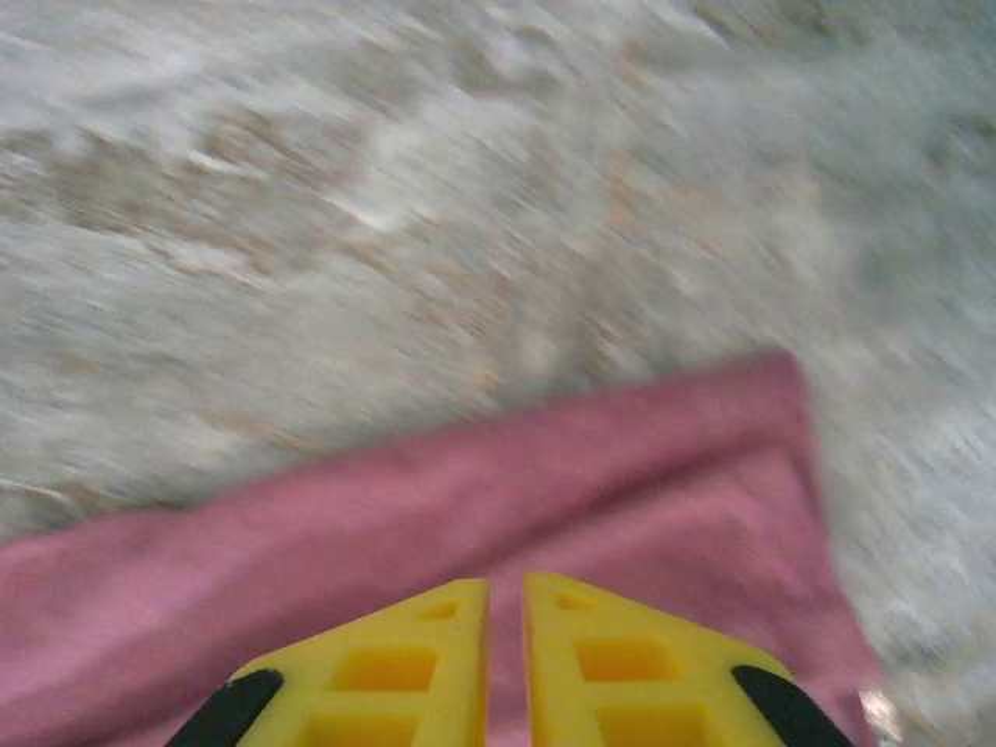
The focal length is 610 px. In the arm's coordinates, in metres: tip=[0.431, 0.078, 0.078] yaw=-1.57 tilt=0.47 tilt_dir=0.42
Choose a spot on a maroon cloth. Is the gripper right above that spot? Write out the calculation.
Maroon cloth: at (665, 494)
Spot straight below the gripper: (550, 519)
Offset right in the picture: about 0.027 m
Offset up in the picture: about 0.007 m
Picture right, in the arm's axes = (cos(yaw), sin(yaw)) = (cos(-1.57), sin(-1.57)) = (0.001, -1.000)
Picture up, in the arm's axes = (-sin(yaw), cos(yaw)) = (1.000, 0.001)
Move = offset right * picture right + offset up * picture up = 0.027 * (0.001, -1.000) + 0.007 * (1.000, 0.001) = (0.007, -0.027) m
Goal = tip + move = (0.431, 0.078) + (0.007, -0.027) = (0.438, 0.051) m
Length of the move = sqrt(0.007^2 + (-0.027)^2) = 0.028 m
Lined up (within 0.02 m)? 0.028 >= 0.02, so no
